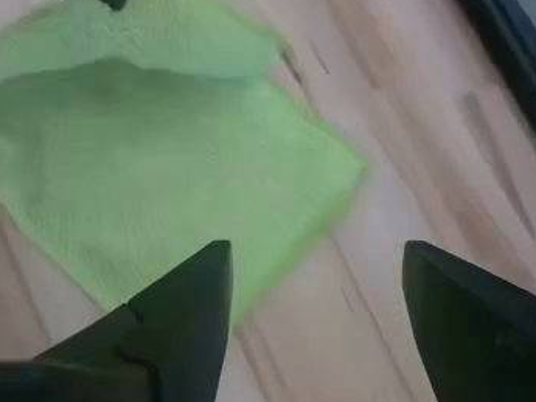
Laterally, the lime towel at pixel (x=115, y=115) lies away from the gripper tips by 9cm left.
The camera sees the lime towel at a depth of 27cm.
